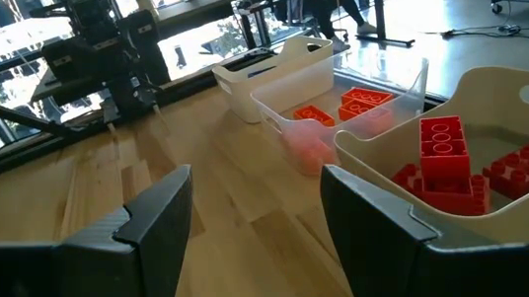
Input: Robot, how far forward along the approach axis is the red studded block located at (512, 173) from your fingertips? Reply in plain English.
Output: Along the gripper's pointing direction, the red studded block located at (512, 173) lies ahead of the fingertips by 0.14 m.
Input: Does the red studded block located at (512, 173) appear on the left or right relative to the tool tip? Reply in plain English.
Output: The red studded block located at (512, 173) lies to the gripper's right.
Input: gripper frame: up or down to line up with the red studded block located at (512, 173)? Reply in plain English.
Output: To aim directly at the red studded block located at (512, 173), the end effector must shift, in its own frame, down.
